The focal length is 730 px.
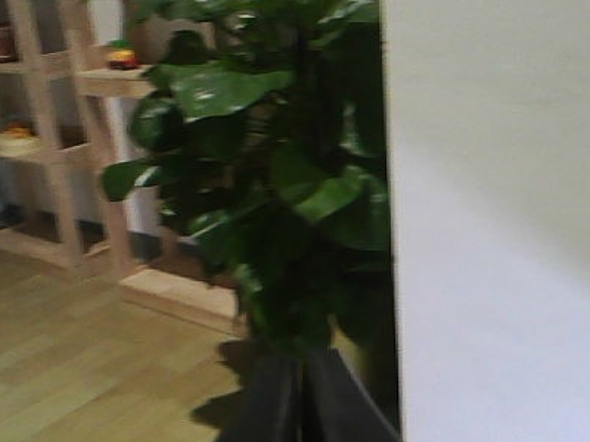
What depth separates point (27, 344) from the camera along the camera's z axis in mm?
2352

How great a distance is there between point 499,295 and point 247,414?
44.47 inches

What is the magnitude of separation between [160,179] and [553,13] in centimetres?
89.8

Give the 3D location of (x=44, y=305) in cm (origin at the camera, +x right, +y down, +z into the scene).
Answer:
(-89.3, 30.4, 263.1)

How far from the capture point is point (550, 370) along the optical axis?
116.1 centimetres

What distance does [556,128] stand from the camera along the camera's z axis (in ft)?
3.339

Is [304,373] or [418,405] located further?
[418,405]

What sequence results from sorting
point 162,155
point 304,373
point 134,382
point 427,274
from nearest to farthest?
point 304,373 → point 427,274 → point 162,155 → point 134,382

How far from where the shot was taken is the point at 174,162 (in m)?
1.618

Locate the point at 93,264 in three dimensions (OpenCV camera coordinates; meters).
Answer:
(-0.784, 0.170, 2.865)

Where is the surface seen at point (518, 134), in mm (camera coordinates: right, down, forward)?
(322, -124, 1056)

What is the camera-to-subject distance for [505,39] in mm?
1022

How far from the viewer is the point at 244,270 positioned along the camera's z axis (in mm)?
1500

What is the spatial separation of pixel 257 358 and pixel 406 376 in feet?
2.784

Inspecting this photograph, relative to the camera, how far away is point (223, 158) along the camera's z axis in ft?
4.719

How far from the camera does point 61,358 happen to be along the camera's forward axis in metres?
2.246

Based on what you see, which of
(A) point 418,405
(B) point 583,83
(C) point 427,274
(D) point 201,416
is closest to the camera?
(B) point 583,83

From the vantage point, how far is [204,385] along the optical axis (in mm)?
2033

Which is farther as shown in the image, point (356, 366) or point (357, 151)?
point (356, 366)

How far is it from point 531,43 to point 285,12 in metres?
0.565

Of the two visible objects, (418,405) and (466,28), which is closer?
(466,28)

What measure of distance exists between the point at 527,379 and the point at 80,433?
116.6cm

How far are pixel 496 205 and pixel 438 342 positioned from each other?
295 millimetres
